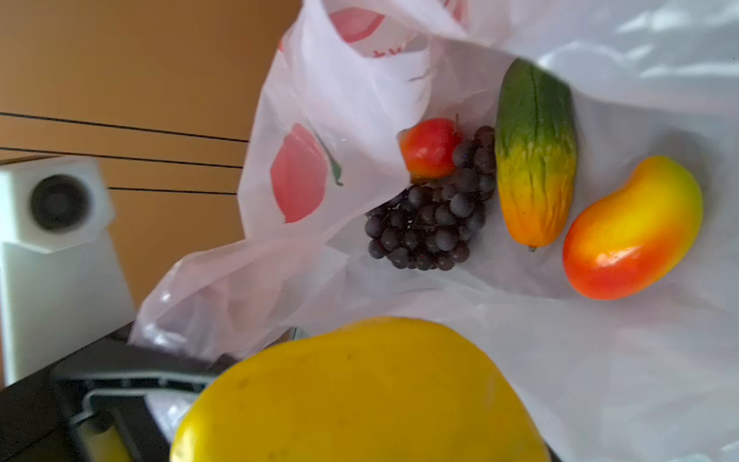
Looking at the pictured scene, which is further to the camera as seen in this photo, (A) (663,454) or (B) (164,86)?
(B) (164,86)

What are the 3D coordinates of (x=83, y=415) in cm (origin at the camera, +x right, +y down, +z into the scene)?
(-10.5, 6.3, 15.6)

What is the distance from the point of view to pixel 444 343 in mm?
78

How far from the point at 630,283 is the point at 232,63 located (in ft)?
1.501

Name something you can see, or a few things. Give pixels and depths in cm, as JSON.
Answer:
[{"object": "papaya", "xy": [535, 153], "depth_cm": 26.3}, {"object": "mango", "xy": [631, 229], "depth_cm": 20.9}, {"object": "red ball", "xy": [431, 146], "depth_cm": 33.4}]

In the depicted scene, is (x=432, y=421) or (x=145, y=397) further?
(x=145, y=397)

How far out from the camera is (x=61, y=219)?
16.6cm

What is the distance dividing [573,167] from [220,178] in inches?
17.26

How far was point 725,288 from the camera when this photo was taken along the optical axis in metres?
0.209

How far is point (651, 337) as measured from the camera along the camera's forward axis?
240mm

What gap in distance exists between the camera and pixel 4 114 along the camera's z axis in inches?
16.57

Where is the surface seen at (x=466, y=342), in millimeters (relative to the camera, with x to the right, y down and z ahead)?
(19, 20, 81)

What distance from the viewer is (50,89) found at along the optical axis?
427mm

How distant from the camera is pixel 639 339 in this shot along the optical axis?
0.245 metres

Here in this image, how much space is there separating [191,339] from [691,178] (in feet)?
0.799

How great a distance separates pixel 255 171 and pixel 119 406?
0.378 feet

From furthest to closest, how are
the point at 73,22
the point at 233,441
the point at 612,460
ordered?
1. the point at 73,22
2. the point at 612,460
3. the point at 233,441

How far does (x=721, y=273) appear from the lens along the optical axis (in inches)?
8.24
